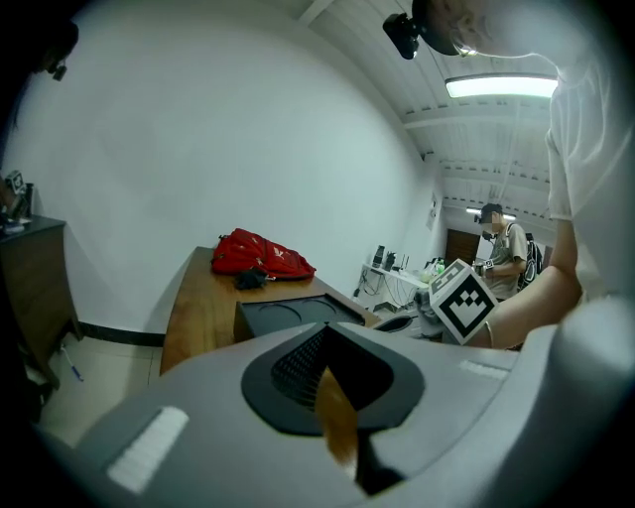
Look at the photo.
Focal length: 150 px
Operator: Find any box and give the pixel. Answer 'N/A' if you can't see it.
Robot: [288, 314]
